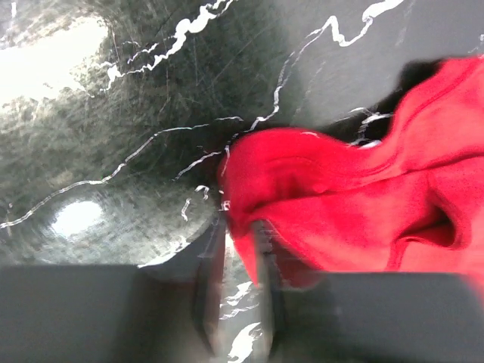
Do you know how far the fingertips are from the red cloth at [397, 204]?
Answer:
Approximately 4.5 in
